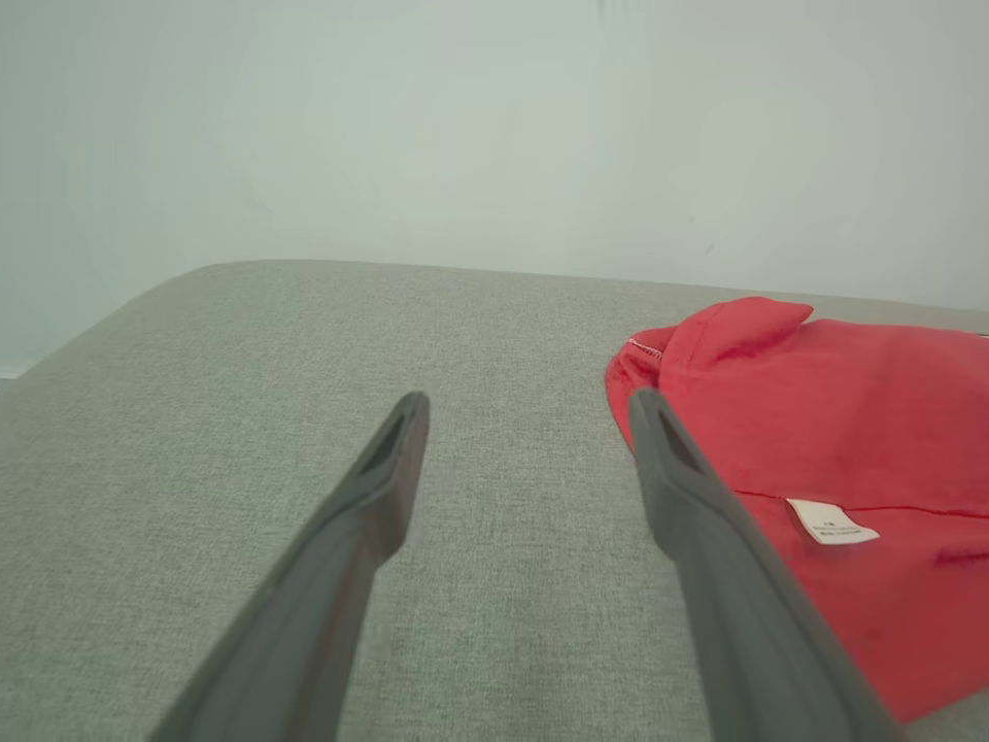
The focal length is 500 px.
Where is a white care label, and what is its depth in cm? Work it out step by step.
Position in the image: (822, 516)
Endpoints: (800, 519), (876, 531)
Size in pixels = √((876 − 800)² + (531 − 519)²) = 77 px
True size ≈ 3.2 cm
Depth = focal length × true size ÷ size in pixels = 500 × 3.2 ÷ 77 = 20.8 cm
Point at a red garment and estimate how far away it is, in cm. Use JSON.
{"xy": [982, 446], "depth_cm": 25.3}
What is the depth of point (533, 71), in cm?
54.4
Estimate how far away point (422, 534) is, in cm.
21.9
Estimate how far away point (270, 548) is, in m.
0.208
